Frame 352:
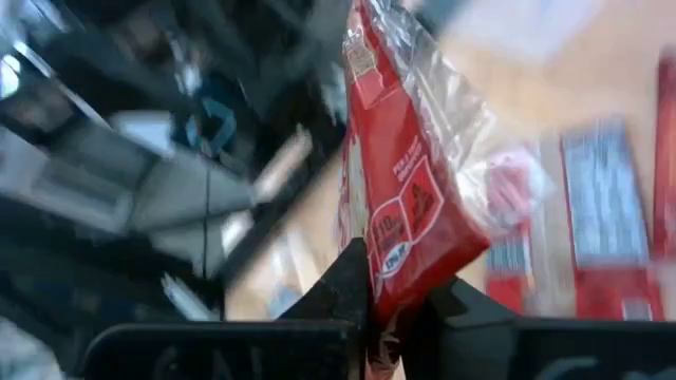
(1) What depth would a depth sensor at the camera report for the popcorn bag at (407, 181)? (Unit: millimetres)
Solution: approx. 70 mm
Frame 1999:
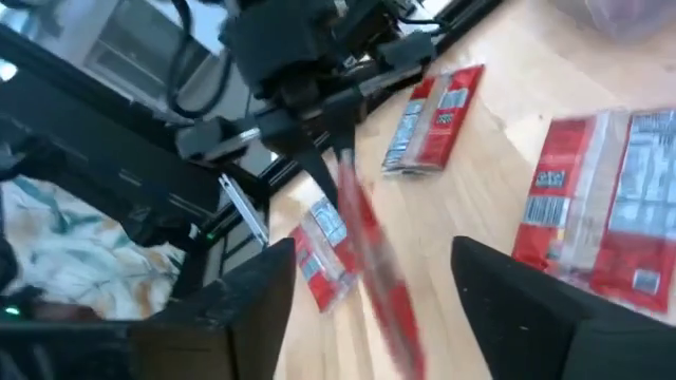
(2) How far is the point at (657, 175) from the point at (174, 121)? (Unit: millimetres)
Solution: approx. 603 mm
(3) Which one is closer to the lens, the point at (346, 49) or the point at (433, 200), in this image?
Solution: the point at (433, 200)
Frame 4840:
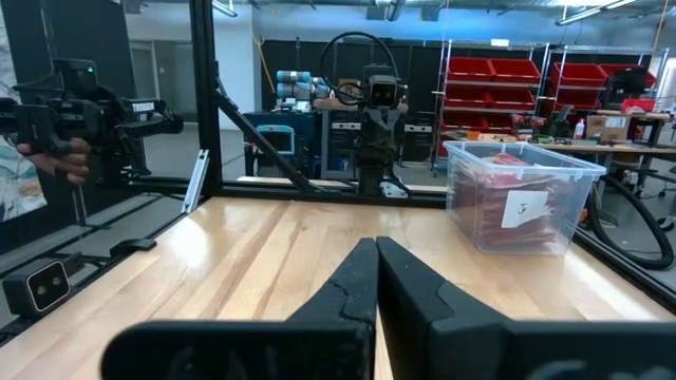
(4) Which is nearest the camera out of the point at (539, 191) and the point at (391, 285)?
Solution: the point at (391, 285)
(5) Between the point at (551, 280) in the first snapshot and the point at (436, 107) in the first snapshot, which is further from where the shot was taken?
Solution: the point at (551, 280) in the first snapshot
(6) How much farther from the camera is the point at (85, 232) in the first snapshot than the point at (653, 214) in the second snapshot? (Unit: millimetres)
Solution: 265 mm
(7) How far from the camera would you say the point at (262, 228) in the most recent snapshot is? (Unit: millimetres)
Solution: approx. 617 mm
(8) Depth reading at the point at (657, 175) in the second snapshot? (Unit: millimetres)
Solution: approx. 253 mm
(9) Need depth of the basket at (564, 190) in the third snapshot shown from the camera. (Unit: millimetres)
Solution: approx. 500 mm
